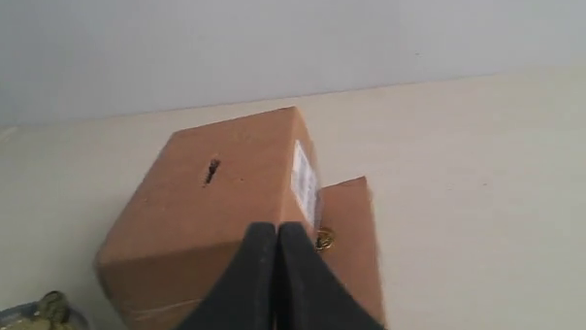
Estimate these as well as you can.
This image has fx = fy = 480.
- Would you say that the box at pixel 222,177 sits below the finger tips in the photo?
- No.
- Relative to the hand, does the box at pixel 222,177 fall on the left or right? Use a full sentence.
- In the photo, the box at pixel 222,177 is found to the left of the gripper.
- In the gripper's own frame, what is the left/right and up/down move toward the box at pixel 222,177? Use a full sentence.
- To center the box at pixel 222,177 on the tool axis, the gripper moves 37 mm left and 97 mm down.
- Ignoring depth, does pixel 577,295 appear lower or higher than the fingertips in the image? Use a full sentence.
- Pixel 577,295 is lower in the image.
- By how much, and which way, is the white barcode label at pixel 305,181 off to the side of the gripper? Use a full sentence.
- The left-right offset of the white barcode label at pixel 305,181 with respect to the end effector is 29 mm right.
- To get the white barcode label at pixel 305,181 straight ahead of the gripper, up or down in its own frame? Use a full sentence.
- In gripper coordinates, pointing straight at the white barcode label at pixel 305,181 requires the gripper to move down.
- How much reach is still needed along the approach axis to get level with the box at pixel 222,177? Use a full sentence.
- Only counting the approach direction, the box at pixel 222,177 is forward of the fingertip plane by 236 mm.
